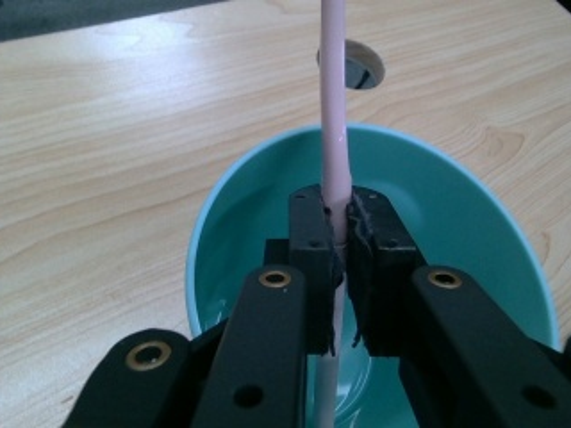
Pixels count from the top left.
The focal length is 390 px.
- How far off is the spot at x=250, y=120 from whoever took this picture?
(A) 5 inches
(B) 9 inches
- (B)
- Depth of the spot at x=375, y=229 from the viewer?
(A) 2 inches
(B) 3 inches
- (B)
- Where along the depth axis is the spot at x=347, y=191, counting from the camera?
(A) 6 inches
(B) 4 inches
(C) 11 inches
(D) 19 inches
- (B)
